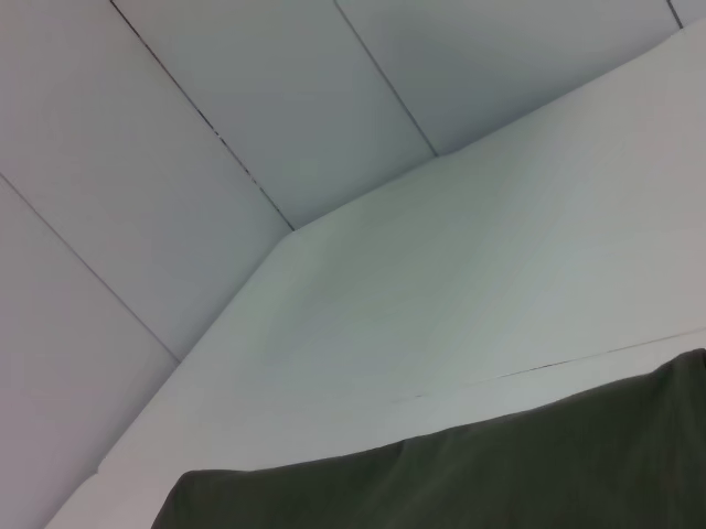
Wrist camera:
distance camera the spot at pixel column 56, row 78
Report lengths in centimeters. 106.1 cm
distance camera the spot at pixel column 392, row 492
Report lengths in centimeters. 47.3 cm
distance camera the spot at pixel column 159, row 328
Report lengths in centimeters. 110.6 cm
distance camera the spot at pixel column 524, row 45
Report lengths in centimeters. 93.9 cm
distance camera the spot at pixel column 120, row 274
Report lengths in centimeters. 107.7 cm
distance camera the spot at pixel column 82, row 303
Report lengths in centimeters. 102.0 cm
